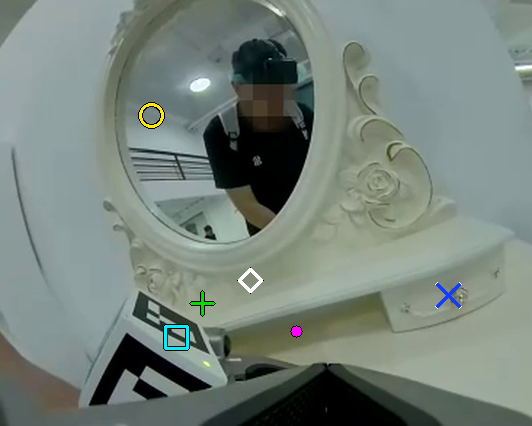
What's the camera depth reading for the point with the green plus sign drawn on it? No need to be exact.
about 18 in
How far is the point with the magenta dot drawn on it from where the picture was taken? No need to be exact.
about 14 in
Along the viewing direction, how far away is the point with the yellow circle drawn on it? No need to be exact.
about 171 in
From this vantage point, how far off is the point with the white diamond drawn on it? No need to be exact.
about 16 in
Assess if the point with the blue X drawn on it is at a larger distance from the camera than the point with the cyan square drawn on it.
yes
